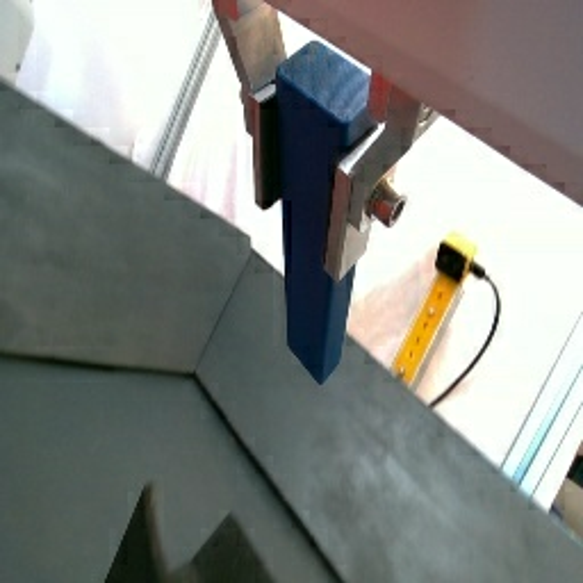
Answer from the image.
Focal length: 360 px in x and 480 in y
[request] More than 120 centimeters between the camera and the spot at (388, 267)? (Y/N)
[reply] N
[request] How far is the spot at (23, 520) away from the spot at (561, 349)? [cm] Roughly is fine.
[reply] 61 centimeters
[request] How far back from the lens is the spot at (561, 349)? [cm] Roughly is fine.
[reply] 48 centimeters
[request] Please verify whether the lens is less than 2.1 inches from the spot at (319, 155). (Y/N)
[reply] N
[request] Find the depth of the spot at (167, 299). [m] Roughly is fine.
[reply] 0.48 meters
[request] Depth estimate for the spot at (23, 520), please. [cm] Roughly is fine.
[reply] 23 centimeters
